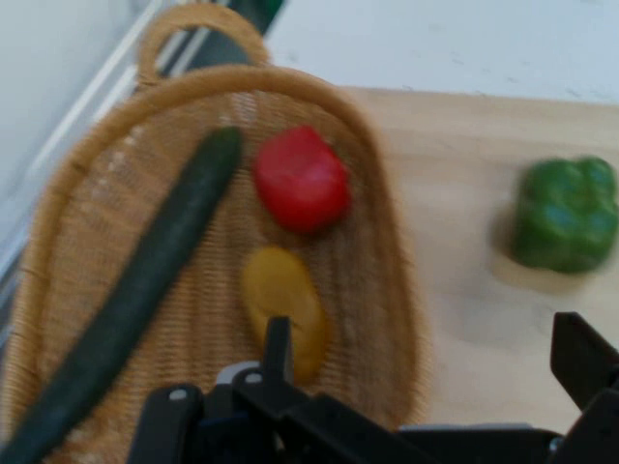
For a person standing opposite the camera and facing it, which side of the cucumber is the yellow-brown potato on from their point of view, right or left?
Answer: left
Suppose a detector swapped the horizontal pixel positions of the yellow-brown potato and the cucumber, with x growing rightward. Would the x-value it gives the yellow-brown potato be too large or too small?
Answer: too small
